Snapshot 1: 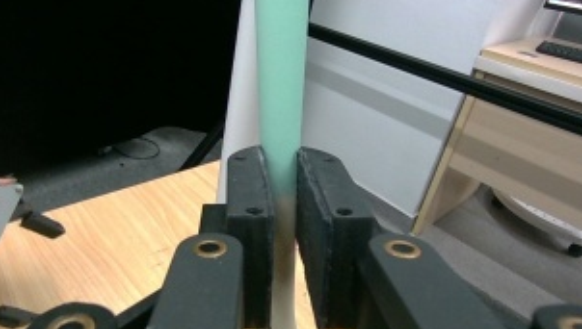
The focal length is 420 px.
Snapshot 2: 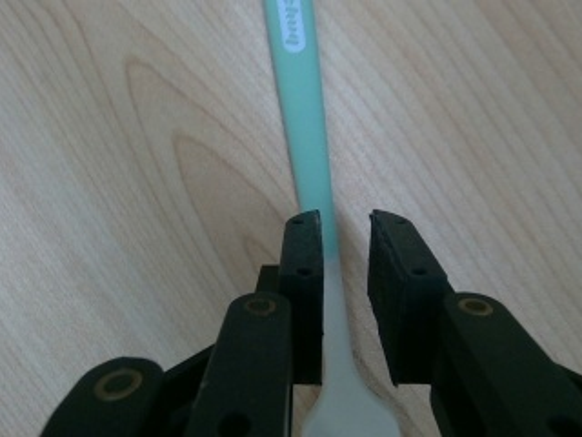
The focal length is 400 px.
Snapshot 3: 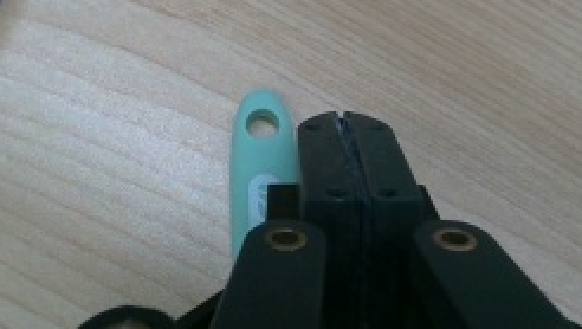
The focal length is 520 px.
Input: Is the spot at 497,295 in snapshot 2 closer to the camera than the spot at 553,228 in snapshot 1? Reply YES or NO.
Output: YES
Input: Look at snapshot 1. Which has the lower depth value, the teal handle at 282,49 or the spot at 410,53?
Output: the teal handle at 282,49
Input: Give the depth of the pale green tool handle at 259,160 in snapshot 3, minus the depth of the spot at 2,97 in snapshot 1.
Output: -118 centimeters
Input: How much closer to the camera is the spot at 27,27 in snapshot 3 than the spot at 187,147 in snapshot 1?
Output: 188 centimeters
